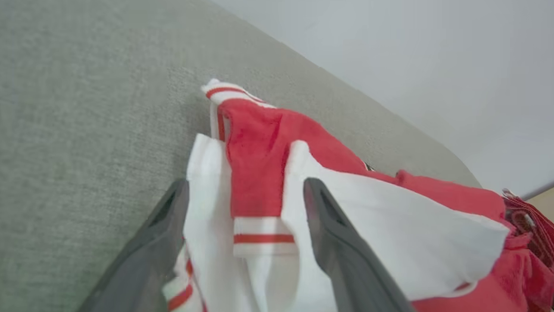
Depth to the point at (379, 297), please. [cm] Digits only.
6.5
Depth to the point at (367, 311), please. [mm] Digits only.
64
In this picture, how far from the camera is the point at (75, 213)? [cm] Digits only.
9.3
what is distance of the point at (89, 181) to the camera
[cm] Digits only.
10.2
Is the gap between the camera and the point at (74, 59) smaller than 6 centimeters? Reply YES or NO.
NO
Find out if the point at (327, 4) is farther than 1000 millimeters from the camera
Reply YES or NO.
NO
